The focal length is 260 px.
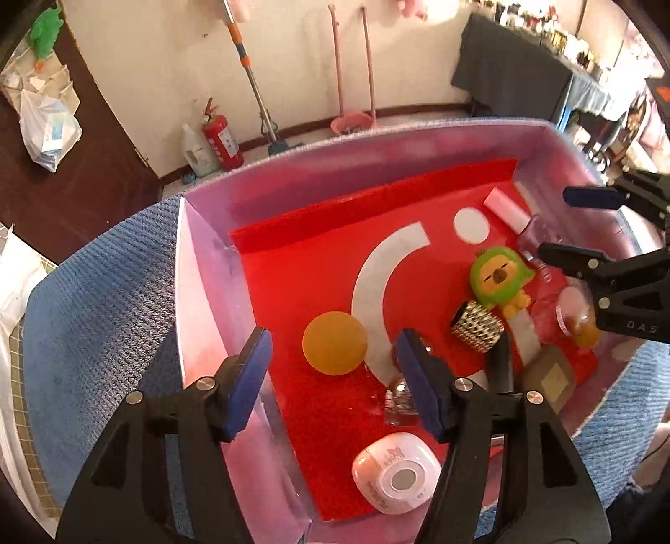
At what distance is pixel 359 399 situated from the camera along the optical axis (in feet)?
0.48

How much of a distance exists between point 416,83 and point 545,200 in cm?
133.8

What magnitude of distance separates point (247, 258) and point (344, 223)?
77mm

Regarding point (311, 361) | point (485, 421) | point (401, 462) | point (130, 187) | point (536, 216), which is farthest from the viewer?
point (130, 187)

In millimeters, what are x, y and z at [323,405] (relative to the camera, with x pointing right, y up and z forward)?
(-6, -86, 145)

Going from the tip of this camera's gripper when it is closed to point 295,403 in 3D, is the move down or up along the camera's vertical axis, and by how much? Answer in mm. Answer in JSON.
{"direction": "down", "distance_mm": 51}

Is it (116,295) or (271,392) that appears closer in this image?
(271,392)

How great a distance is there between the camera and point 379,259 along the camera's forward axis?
0.18 meters

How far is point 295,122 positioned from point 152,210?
1.19m

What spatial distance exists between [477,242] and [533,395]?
0.14 meters

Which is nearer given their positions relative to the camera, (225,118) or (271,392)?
(271,392)

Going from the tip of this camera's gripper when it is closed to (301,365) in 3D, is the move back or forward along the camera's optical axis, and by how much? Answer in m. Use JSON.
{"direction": "forward", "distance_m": 0.025}

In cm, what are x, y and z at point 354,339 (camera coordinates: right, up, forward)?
(1.3, -4.2, 14.6)

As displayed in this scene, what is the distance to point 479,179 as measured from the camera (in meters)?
0.19

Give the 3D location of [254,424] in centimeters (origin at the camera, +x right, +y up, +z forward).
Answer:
(-4.6, -9.3, 12.7)

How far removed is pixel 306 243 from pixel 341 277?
3.6 cm

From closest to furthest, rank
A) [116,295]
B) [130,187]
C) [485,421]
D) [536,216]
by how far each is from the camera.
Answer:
[485,421]
[536,216]
[116,295]
[130,187]

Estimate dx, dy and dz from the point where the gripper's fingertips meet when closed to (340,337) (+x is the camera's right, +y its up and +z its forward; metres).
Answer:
(0.005, -0.006, 0.016)

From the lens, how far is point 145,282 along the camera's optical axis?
18.8 centimetres

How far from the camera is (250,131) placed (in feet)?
3.77

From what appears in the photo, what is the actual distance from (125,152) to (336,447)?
1.37 m

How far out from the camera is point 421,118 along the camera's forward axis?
1.28 meters

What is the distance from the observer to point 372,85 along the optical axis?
3.179 ft

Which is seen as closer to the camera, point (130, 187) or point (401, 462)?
point (401, 462)

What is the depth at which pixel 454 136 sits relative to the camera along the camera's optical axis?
15.3 centimetres

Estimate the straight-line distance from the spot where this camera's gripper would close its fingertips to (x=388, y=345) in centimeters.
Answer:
4.8

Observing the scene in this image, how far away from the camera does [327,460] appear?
12.8 cm
